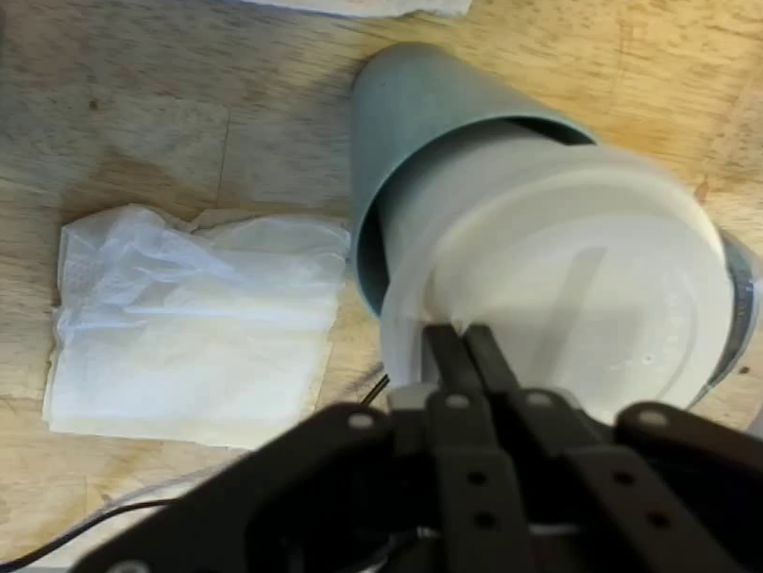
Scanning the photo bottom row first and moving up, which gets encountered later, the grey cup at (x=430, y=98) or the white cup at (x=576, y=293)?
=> The grey cup
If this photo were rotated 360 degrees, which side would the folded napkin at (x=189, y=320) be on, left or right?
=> Left
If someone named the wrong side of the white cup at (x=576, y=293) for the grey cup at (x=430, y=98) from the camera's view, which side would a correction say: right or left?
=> Left
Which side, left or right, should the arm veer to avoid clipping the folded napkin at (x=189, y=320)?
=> Right
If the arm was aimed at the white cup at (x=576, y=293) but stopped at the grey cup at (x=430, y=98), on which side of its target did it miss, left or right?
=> Left
